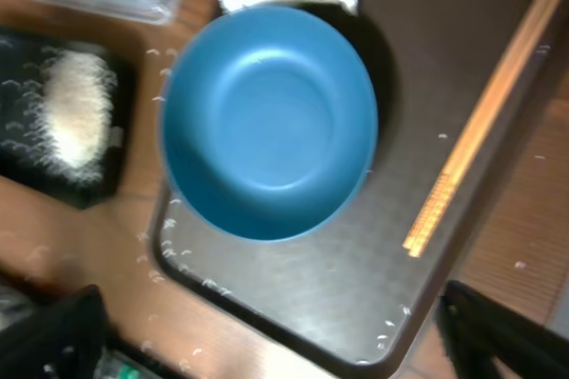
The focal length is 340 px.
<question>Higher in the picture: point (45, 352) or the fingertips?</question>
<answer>The fingertips.</answer>
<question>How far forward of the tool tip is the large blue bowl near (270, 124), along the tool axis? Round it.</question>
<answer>~26 cm.</answer>
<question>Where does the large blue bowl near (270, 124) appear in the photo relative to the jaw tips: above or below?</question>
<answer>Above.</answer>
